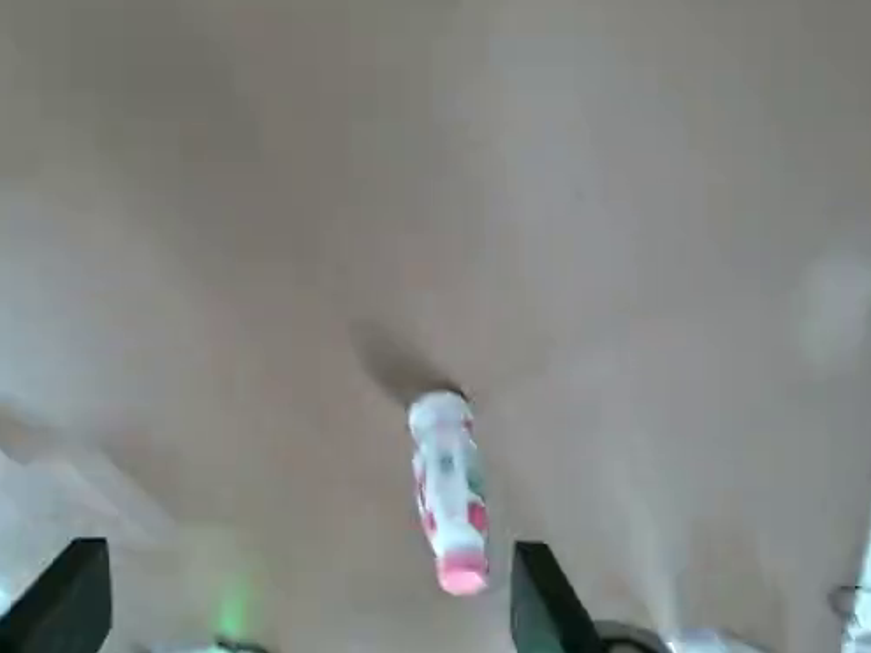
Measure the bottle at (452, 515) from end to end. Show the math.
Physical span: about 20.3 cm
Opposite edges: (437, 391), (462, 594)
Apparent span = sqrt((462 - 437)^2 + (594 - 391)^2) = 205 px
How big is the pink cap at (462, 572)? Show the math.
Physical span: about 4.2 cm
Opposite edges: (437, 572), (486, 572)
Apparent span = 486 - 437 = 49 px
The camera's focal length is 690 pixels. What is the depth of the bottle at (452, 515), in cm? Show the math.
Depth = focal length * physical span / apparent span = 690 * 20.3 / 205 = 68.3 cm
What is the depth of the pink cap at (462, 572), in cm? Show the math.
Depth = focal length * physical span / apparent span = 690 * 4.2 / 49 = 59.1 cm
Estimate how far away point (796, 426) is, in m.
0.772
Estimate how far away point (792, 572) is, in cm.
100.9
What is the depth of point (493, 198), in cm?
56.7
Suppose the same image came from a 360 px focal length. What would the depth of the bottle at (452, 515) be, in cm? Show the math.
Depth = focal length * physical span / apparent span = 360 * 20.3 / 205 = 35.6 cm
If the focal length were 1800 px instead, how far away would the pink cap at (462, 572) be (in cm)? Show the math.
Depth = focal length * physical span / apparent span = 1800 * 4.2 / 49 = 154.3 cm
